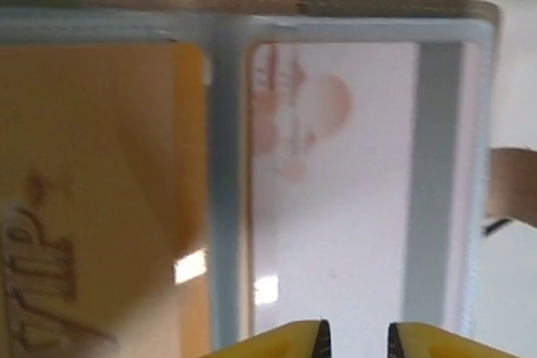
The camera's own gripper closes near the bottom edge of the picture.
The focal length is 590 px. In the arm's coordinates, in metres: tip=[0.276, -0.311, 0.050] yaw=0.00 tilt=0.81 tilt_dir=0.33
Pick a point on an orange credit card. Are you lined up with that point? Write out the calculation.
Orange credit card: at (45, 205)
Going straight down, the gripper lands at: (254, 287)
Gap right in the picture ≈ -0.035 m
Gap up in the picture ≈ 0.026 m
Picture right, in the arm's axes = (cos(yaw), sin(yaw)) = (cos(0.00), sin(0.00)) = (1.000, 0.000)
Picture up, in the arm's axes = (-sin(yaw), cos(yaw)) = (0.000, 1.000)
Move = gap right × picture right + gap up × picture up = -0.035 × (1.000, 0.000) + 0.026 × (0.000, 1.000) = (-0.035, 0.026) m
Target = tip + move = (0.276, -0.311) + (-0.035, 0.026) = (0.241, -0.285) m
Distance to move = √((-0.035)² + 0.026²) = 0.044 m
Lined up (within 0.02 m)? 0.044 ≥ 0.02, so no
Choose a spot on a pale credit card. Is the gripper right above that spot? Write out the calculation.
Pale credit card: at (327, 177)
Going straight down, the gripper lands at: (254, 287)
Gap right in the picture ≈ 0.017 m
Gap up in the picture ≈ 0.020 m
Picture right, in the arm's axes = (cos(yaw), sin(yaw)) = (cos(0.00), sin(0.00)) = (1.000, 0.000)
Picture up, in the arm's axes = (-sin(yaw), cos(yaw)) = (0.000, 1.000)
Move = gap right × picture right + gap up × picture up = 0.017 × (1.000, 0.000) + 0.020 × (0.000, 1.000) = (0.017, 0.020) m
Target = tip + move = (0.276, -0.311) + (0.017, 0.020) = (0.293, -0.291) m
Distance to move = √(0.017² + 0.020²) = 0.026 m
Lined up (within 0.02 m)? 0.026 ≥ 0.02, so no
